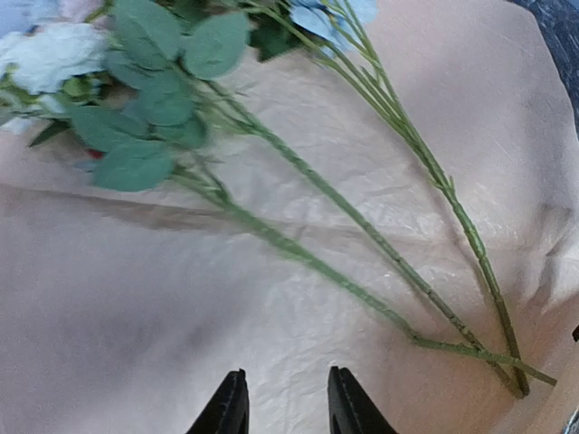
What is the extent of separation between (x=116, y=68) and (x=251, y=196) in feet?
0.365

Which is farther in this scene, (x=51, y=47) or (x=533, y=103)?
(x=533, y=103)

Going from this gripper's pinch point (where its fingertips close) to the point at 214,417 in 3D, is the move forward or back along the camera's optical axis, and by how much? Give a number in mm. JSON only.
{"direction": "back", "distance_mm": 28}

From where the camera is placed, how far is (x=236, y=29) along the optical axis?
148mm

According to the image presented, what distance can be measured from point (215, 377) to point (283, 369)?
3.8 centimetres

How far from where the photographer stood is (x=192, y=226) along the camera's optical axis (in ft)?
0.559

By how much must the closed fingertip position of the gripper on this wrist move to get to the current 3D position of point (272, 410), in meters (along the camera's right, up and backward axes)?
(-0.007, -0.054, -0.059)

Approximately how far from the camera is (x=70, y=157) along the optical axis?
17.6cm

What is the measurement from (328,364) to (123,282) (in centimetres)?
12.6

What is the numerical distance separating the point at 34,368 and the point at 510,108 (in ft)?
1.346

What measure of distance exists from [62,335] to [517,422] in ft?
1.070

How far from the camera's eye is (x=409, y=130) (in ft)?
0.614

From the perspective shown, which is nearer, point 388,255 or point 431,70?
point 388,255

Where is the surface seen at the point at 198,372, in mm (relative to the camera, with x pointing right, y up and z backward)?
(-46, -86, -154)

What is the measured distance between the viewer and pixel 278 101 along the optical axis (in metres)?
0.187

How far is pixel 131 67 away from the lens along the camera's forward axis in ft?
0.479

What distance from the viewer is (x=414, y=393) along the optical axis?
155 millimetres

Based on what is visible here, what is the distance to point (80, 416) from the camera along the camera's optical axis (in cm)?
14.2

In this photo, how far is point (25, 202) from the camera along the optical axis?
16.9cm

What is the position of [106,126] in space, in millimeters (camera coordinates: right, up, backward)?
(-94, 50, -144)

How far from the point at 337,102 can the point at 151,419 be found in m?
0.228

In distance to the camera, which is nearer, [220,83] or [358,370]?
[358,370]

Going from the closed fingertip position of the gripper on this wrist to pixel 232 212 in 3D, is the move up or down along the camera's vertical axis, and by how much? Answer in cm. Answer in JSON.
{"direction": "up", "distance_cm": 5.7}

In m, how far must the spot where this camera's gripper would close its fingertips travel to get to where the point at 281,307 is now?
0.071

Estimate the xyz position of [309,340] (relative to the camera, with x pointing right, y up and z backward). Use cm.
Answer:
(1.5, -6.7, -16.0)
